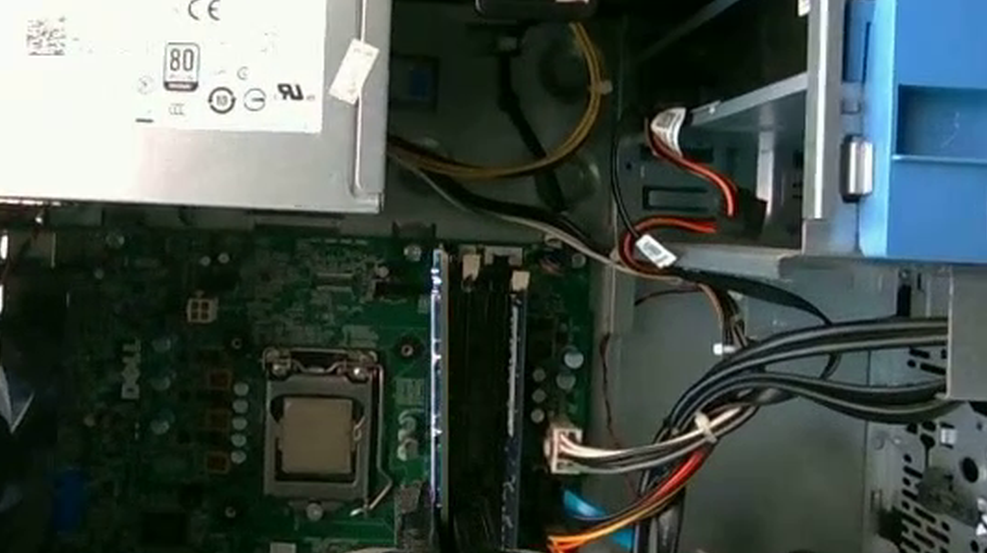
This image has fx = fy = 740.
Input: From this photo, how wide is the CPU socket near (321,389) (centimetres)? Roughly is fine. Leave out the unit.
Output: 5
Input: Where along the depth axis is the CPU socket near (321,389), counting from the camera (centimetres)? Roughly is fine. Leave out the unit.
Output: 32
